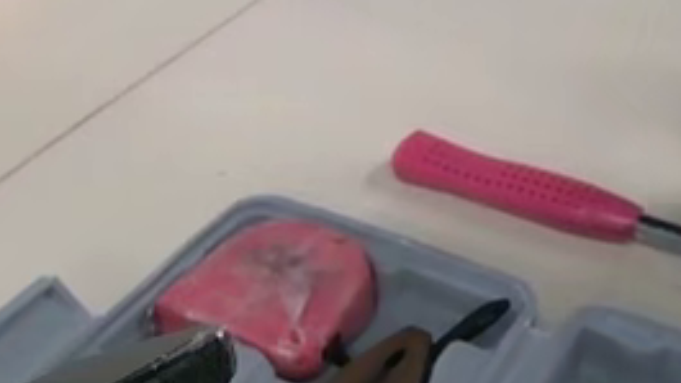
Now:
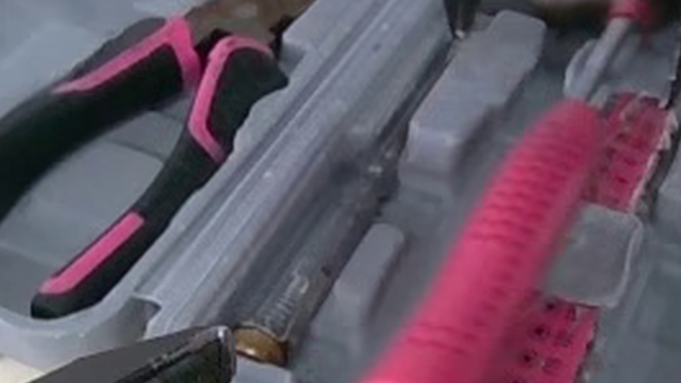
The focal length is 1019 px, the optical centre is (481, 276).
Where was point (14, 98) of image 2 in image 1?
out of view
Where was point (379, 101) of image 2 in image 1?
out of view
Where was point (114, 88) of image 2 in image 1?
out of view
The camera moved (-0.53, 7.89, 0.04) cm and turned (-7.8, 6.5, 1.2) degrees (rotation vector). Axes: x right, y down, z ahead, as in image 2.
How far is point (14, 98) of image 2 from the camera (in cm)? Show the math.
Match in image 1: out of view, so can't triangulate
Estimated depth ≈ 26.1 cm
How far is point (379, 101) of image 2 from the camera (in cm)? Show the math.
Match in image 1: out of view, so can't triangulate
Estimated depth ≈ 27.1 cm
